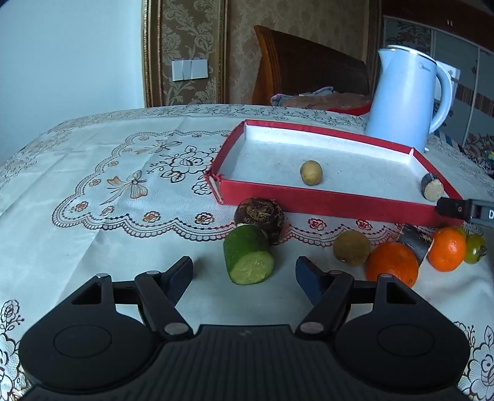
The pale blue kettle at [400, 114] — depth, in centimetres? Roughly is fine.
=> It's 36 cm away.
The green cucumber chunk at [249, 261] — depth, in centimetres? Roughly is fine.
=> It's 15 cm away.
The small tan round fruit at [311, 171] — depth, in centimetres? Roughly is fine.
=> It's 25 cm away.
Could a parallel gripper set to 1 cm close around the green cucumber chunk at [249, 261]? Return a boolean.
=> false
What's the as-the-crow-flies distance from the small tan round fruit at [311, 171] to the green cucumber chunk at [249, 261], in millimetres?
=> It comes to 147 mm.
